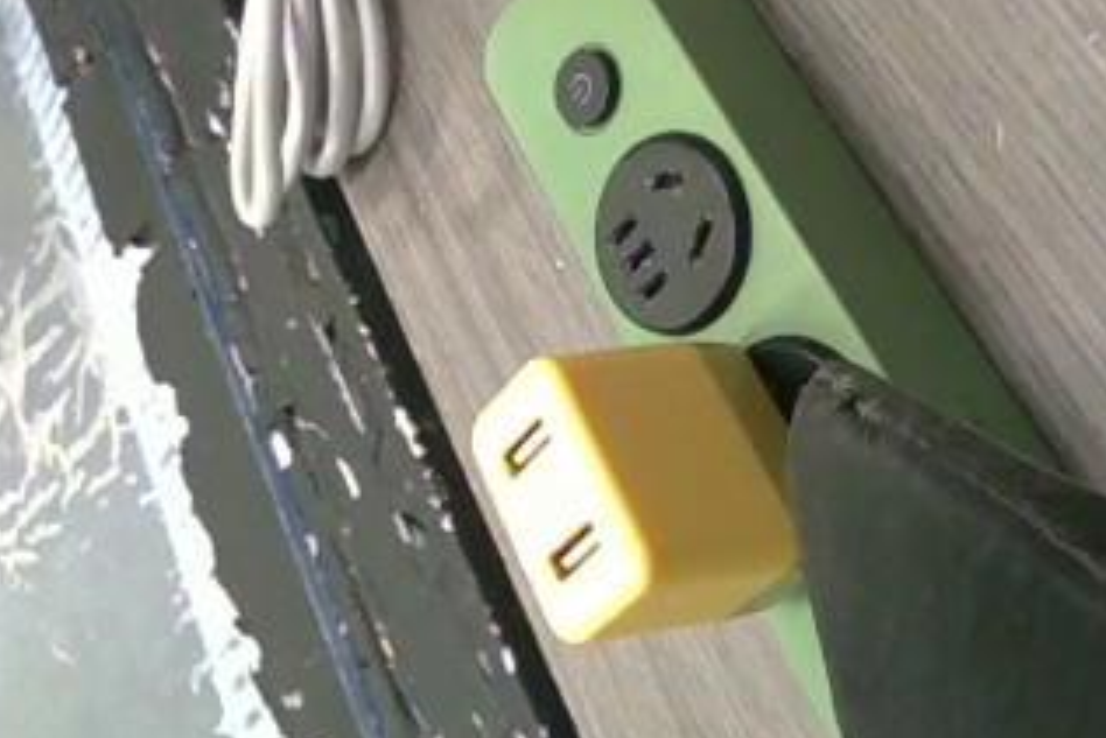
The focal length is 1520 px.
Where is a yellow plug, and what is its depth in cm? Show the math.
Pixel: (631, 435)
Endpoints: (614, 346), (659, 626)
Apparent span = sqrt((659 - 614)^2 + (626 - 346)^2) = 284 px
Physical span ≈ 4.2 cm
Distance from the camera = focal length * physical span / apparent span = 1520 * 4.2 / 284 = 22.5 cm
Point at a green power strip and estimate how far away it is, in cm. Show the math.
Pixel: (743, 246)
Endpoints: (616, 320), (855, 161)
Apparent span = sqrt((855 - 616)^2 + (320 - 161)^2) = 287 px
Physical span ≈ 5.1 cm
Distance from the camera = focal length * physical span / apparent span = 1520 * 5.1 / 287 = 27.0 cm
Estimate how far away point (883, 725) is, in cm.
12.1
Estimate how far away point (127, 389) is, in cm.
50.7
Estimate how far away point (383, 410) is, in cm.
39.3
